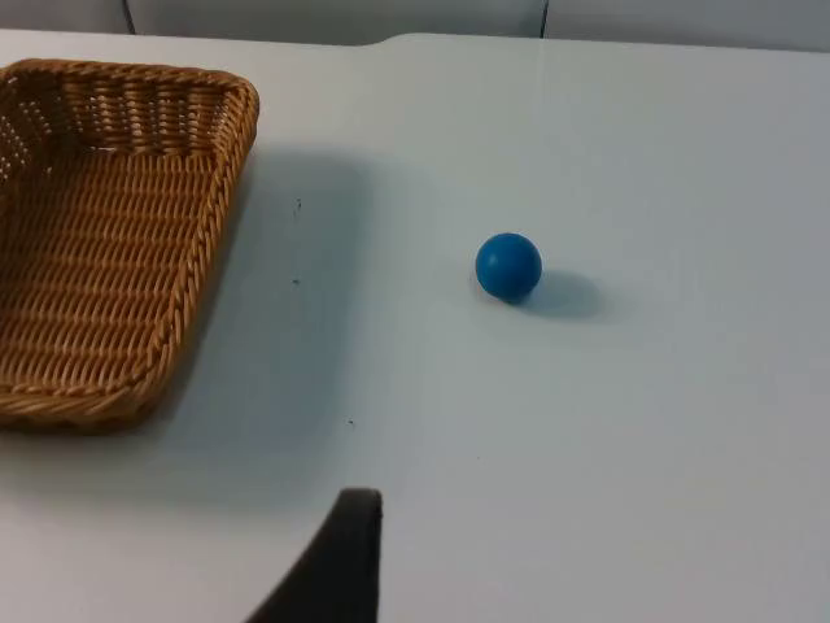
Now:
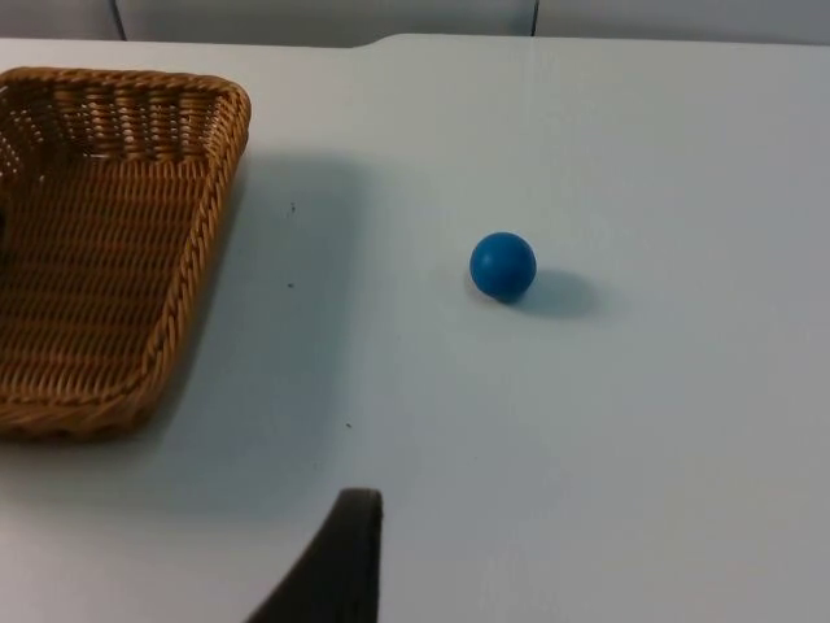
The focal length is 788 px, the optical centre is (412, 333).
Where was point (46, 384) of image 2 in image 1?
[50, 375]
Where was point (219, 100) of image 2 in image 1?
[228, 95]
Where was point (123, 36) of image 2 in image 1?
[132, 30]
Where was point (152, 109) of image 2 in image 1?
[161, 103]
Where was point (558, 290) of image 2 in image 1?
[564, 291]
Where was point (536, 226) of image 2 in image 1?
[542, 228]
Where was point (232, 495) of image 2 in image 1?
[234, 490]
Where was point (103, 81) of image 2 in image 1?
[112, 74]
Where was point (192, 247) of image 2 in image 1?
[199, 241]
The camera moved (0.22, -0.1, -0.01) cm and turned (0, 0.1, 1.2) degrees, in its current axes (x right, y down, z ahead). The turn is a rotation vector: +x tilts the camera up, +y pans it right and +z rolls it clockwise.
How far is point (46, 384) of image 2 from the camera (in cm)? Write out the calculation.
Same point in image 1: (50, 375)
Lens distortion: small
With the camera's turn undone = (50, 375) rotated by (0, -0.1, -1.2) degrees = (49, 383)
Parallax in x = 49 − 46 = 3 px, too small to triangulate
Depth ≈ 45.3 cm
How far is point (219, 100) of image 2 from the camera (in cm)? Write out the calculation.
Same point in image 1: (228, 95)
Lens distortion: small
With the camera's turn undone = (228, 95) rotated by (0, -0.1, -1.2) degrees = (222, 99)
Parallax in x = 222 − 219 = 3 px, too small to triangulate
Depth ≈ 53.8 cm
